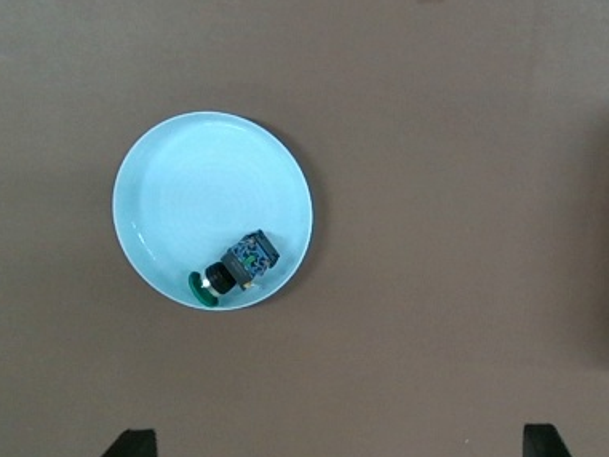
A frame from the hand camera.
with the green cap at x=203, y=290 as reference, is the light blue plate at x=195, y=190 up or down in the image
Answer: up
Is the light blue plate at x=195, y=190 narrow enough to fit in a gripper that opens to 310mm? Return a boolean.
Answer: true
